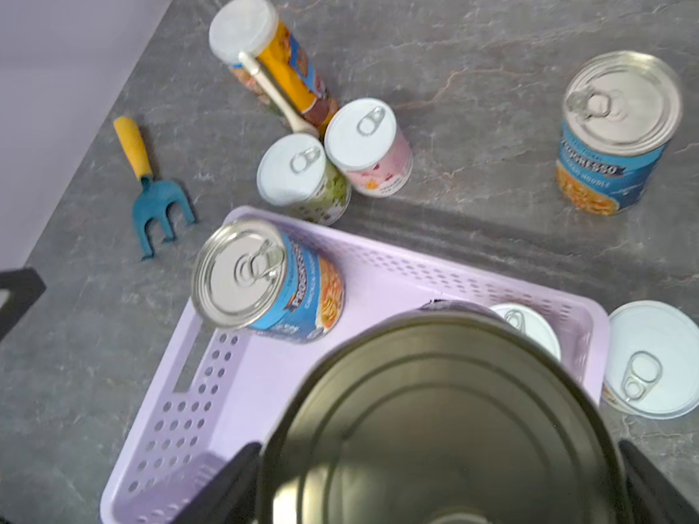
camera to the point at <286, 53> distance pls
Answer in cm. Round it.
41cm.

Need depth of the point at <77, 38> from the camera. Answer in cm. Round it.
65cm.

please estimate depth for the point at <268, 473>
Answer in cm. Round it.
9cm.

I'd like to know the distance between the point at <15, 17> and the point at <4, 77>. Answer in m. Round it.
0.07m.

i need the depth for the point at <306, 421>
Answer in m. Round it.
0.09m.

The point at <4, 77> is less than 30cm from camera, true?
No.

